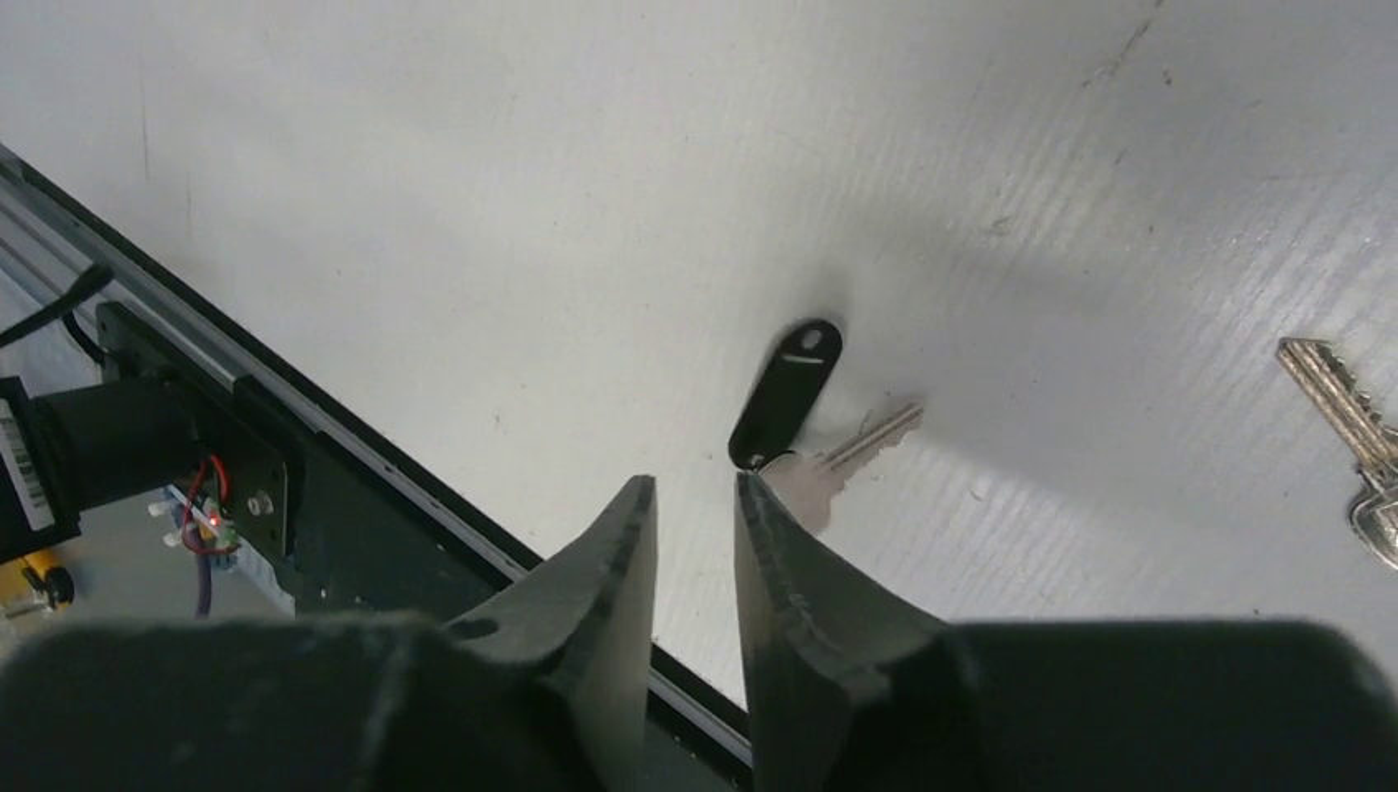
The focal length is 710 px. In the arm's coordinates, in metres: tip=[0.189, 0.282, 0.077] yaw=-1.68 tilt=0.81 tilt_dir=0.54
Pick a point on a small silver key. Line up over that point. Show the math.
Small silver key: at (808, 479)
Spot straight below the gripper: (808, 420)
Gap right in the picture ≈ 0.000 m
Gap up in the picture ≈ -0.018 m
Picture right, in the arm's axes = (cos(yaw), sin(yaw)) = (cos(-1.68), sin(-1.68)) = (-0.109, -0.994)
Picture up, in the arm's axes = (-sin(yaw), cos(yaw)) = (0.994, -0.109)
Move = gap right · picture right + gap up · picture up = 0.000 · (-0.109, -0.994) + (-0.018) · (0.994, -0.109) = (-0.018, 0.002) m
Goal = tip + move = (0.189, 0.282) + (-0.018, 0.002) = (0.171, 0.284) m
Distance to move = √((-0.018)² + 0.002²) = 0.018 m
Already lined up (within 0.02 m)? 0.018 < 0.02, so yes
